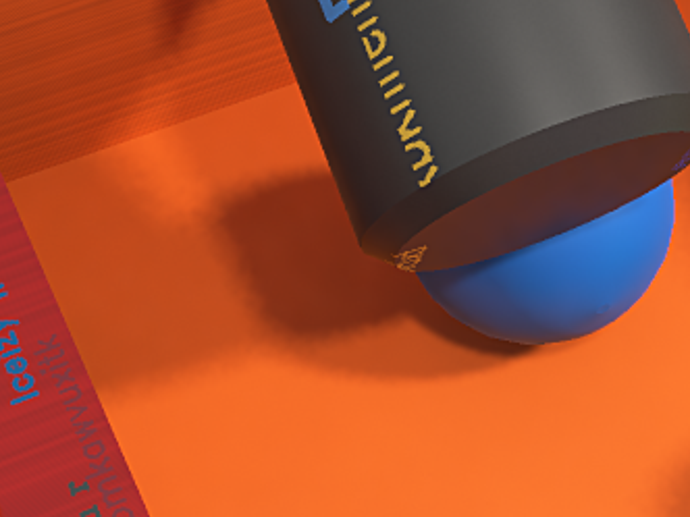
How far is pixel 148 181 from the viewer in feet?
1.739

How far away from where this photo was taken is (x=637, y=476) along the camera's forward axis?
1.532 ft

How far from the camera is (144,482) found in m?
0.467

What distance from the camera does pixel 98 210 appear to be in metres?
0.524

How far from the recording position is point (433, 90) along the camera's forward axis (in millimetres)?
361

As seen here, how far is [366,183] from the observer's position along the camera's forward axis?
376 mm

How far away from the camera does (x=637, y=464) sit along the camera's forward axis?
0.469m

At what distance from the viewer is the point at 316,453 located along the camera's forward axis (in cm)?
47.2

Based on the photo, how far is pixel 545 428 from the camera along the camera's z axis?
0.476 metres
